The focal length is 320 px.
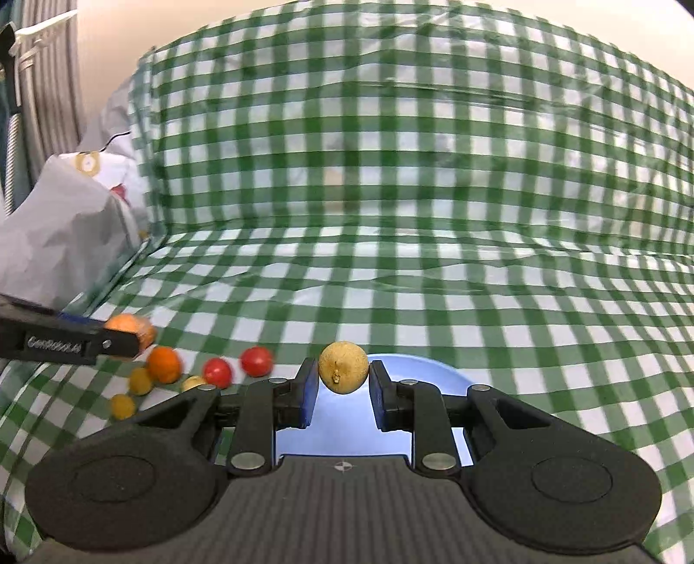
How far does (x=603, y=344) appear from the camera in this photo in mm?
297

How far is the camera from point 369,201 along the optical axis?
536 mm

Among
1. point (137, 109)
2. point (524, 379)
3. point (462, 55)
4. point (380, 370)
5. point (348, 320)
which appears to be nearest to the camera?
point (380, 370)

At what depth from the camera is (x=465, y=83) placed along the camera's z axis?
0.431 metres

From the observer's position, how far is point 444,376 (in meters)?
0.269

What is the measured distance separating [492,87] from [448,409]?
549 millimetres

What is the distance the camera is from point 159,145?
508 millimetres

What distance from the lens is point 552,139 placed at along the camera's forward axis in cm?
43.3

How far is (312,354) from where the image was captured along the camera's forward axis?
330 mm

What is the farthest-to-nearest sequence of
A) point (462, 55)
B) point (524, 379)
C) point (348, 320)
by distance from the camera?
point (462, 55) > point (348, 320) > point (524, 379)

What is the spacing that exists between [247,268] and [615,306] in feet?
1.826

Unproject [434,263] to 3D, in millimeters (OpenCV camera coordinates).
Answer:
(127, -38, 445)

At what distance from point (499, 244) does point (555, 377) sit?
0.844ft

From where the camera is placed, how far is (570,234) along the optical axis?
48.9cm

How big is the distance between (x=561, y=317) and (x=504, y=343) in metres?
0.102

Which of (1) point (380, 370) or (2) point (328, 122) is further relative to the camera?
(2) point (328, 122)

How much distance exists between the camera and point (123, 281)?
1.478 ft

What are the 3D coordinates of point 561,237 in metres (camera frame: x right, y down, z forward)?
(0.398, -0.096, 0.493)

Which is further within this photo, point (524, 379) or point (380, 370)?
point (524, 379)

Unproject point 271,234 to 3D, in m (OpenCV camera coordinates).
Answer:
(-0.125, -0.096, 0.544)

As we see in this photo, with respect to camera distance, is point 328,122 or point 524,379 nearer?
point 524,379

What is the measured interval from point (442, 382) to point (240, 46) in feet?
2.021

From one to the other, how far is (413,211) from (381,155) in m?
0.111
